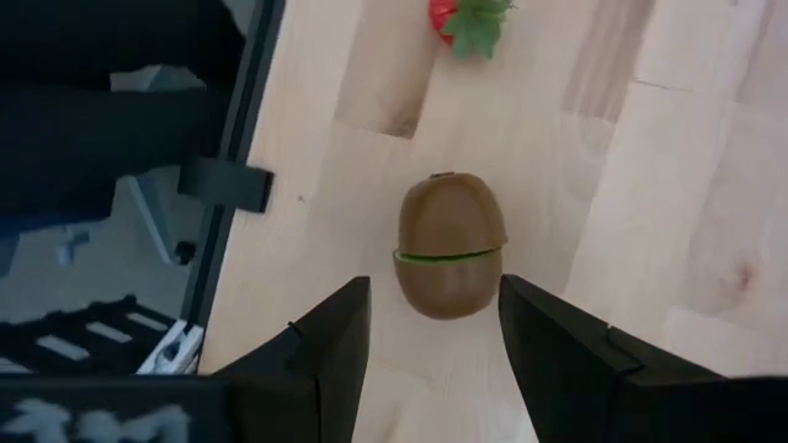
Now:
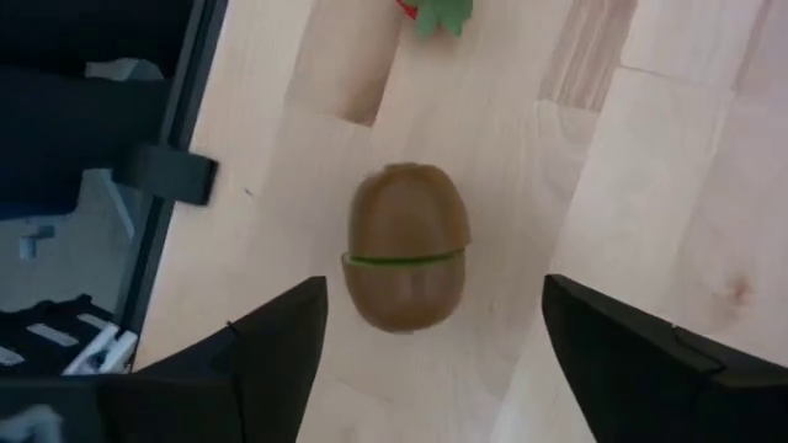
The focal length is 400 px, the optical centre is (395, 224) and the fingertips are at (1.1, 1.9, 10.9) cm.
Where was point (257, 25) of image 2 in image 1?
[306, 51]
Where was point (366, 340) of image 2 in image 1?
[414, 327]
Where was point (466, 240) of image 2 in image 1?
[502, 239]
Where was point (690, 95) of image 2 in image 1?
[697, 105]
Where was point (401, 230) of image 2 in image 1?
[446, 231]
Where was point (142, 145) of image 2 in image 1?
[202, 160]
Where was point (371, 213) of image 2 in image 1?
[419, 216]
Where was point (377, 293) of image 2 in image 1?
[425, 285]
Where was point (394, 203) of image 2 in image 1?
[440, 207]
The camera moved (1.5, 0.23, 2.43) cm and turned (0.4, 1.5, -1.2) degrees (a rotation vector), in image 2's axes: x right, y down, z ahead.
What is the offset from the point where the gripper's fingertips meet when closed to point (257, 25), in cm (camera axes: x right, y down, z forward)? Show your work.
In image 1: (306, 51)
Lens distortion: small
Corrected for the turn = (306, 51) rotated by (-0.4, -1.5, 1.2) degrees = (299, 51)
Shift in x = 299 - 257 = 42 px
Pixels from centre = 299 - 395 = -96 px
Depth = (focal length * move right - pixels from centre * move ahead) / shift = (400 * 1.5 - (-96) * 2.43) / 42 = (600 - (-233.28)) / 42 = 833.28 / 42 = 19.8 cm
Right of the camera: about -6.9 cm
Down from the camera: about -10.0 cm
Offset = (right, down, depth) - fingertips = (-6.9, -10.0, 19.8) - (1.1, 1.9, 10.9) = (-8.0, -11.9, 8.9) cm
Between the fingers? no
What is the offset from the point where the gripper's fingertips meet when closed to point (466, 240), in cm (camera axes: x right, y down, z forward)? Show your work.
In image 1: (502, 239)
Lens distortion: small
Corrected for the turn = (502, 239) rotated by (-0.4, -1.5, 1.2) degrees = (491, 244)
Shift in x = 491 - 466 = 25 px
Pixels from centre = 491 - 395 = 96 px
Depth = (focal length * move right - pixels from centre * move ahead) / shift = (400 * 1.5 - 96 * 2.43) / 25 = (600 - 233.28) / 25 = 366.72 / 25 = 14.7 cm
Right of the camera = (x - centre x) * depth / focal length = (466 - 395) * 14.7 / 400 = 2.6 cm
Down from the camera = (y - centre y) * depth / focal length = (240 - 224) * 14.7 / 400 = 0.6 cm
Offset = (right, down, depth) - fingertips = (2.6, 0.6, 14.7) - (1.1, 1.9, 10.9) = (1.5, -1.3, 3.8) cm
Between the fingers? no
